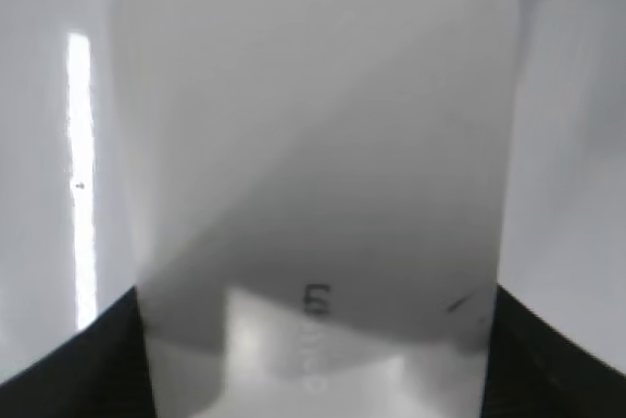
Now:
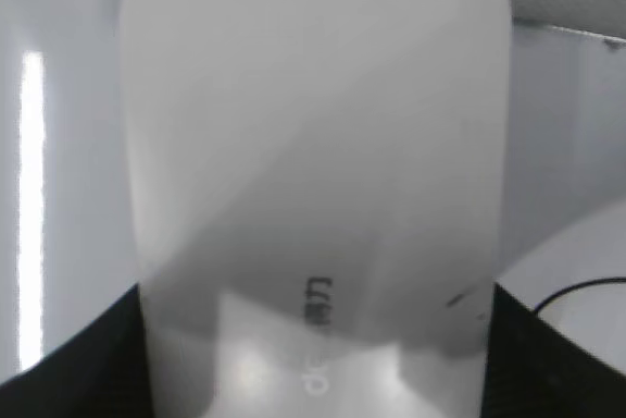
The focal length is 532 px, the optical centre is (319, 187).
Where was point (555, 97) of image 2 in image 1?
out of view
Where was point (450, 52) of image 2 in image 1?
out of view
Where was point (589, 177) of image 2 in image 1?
out of view
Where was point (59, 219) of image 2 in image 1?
out of view
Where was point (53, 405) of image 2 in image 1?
on the gripper
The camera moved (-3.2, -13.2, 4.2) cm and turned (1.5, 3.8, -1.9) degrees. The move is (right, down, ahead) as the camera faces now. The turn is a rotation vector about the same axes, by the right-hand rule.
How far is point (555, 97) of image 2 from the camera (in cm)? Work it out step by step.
In image 1: out of view, so can't triangulate
Depth ~ 11.4 cm
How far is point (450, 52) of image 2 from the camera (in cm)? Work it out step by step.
In image 1: out of view, so can't triangulate
Depth ~ 7.9 cm
